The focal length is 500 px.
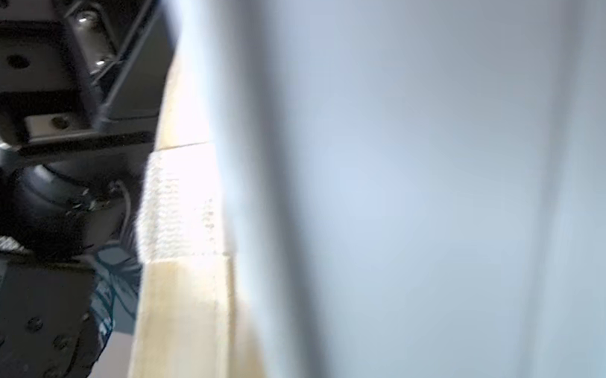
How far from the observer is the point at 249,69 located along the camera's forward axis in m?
0.066

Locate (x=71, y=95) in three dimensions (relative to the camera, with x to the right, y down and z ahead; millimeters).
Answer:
(-88, -38, 235)

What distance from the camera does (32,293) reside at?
0.960 feet

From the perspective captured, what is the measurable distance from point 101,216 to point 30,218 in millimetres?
30

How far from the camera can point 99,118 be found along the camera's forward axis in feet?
0.750

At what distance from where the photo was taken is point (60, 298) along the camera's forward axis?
0.974 ft

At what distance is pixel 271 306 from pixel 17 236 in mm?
259

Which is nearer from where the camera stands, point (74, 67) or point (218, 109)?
point (218, 109)

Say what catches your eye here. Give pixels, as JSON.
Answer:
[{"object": "pale blue pencil case", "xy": [473, 54]}]

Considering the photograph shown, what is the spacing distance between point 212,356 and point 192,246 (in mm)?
36

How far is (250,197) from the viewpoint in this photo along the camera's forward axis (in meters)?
0.073

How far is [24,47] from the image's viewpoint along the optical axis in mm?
234

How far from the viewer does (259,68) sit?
2.56 inches

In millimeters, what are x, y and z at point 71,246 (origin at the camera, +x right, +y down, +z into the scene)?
(-108, 23, 302)

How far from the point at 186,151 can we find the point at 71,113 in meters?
0.063

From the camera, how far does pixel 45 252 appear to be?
0.302 meters
